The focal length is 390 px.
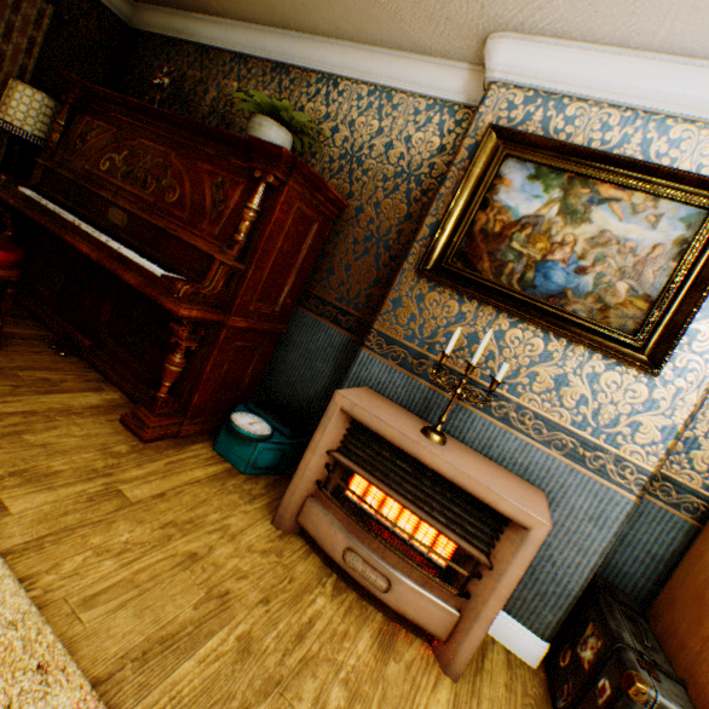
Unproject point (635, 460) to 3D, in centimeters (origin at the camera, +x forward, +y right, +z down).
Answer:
(210, 147, 55)

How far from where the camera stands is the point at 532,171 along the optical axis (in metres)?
2.29

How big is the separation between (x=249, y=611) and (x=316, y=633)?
0.32 meters

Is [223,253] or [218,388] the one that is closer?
[223,253]

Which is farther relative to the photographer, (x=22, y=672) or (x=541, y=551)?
(x=541, y=551)

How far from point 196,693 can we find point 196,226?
245cm

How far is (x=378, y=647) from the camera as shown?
1.87 metres

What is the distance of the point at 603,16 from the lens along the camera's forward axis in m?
1.92

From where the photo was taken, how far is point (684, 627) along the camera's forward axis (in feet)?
6.36

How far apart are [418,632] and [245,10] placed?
15.6 ft

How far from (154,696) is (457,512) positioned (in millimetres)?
1401

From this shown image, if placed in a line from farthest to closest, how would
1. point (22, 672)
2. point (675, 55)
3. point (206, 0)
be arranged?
1. point (206, 0)
2. point (675, 55)
3. point (22, 672)

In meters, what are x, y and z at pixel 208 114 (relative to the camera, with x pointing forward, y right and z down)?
(3.74, -1.46, -2.40)

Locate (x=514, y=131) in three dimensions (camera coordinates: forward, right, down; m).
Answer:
(2.28, 0.95, -1.33)

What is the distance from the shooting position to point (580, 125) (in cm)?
222

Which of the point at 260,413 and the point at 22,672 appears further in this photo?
the point at 260,413

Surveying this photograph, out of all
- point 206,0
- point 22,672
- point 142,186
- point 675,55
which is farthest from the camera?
point 206,0

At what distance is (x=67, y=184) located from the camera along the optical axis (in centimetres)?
315

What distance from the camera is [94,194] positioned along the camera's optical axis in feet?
9.87

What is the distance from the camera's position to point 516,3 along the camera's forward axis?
2052 mm

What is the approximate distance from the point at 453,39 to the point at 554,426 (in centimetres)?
255

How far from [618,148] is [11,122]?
4744 mm

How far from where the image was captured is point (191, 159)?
108 inches
